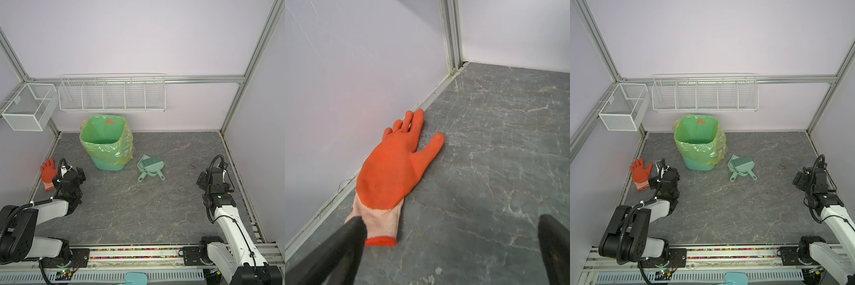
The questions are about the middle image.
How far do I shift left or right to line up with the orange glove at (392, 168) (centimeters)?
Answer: left: 7.6
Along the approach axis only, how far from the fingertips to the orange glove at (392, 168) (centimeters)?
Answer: 13.8
